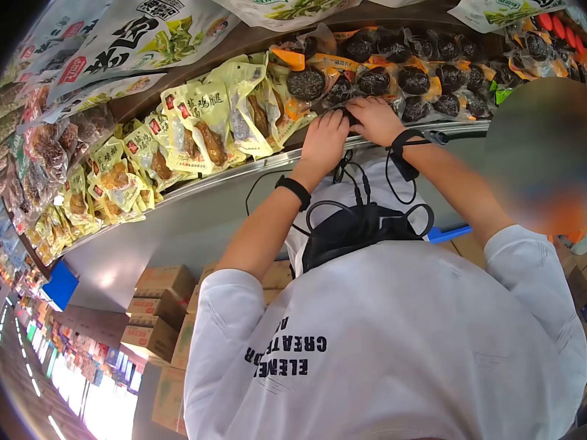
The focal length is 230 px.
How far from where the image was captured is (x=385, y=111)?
38.6cm

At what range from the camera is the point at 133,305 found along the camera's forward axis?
1.550 metres

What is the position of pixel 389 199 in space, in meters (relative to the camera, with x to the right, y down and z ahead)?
(0.218, -0.048, 0.481)

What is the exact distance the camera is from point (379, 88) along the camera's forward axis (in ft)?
1.390

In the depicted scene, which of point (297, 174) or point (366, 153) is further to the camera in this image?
point (366, 153)

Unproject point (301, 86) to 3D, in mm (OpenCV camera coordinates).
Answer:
(12, -277, 408)

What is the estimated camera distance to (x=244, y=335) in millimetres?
226

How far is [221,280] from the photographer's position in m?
0.281

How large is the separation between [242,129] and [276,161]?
131 millimetres

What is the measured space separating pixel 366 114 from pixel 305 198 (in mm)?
210

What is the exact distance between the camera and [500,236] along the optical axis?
0.177m

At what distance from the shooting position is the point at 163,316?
1.381m

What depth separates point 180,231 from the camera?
1.847 metres

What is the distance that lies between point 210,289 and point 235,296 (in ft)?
0.133

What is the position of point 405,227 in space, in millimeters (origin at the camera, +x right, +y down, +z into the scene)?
(179, 12, 332)

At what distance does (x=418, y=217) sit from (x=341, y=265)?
1.040 ft

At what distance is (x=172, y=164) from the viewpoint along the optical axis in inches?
18.91

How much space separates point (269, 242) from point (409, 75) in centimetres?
47.2

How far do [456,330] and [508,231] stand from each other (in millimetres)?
135
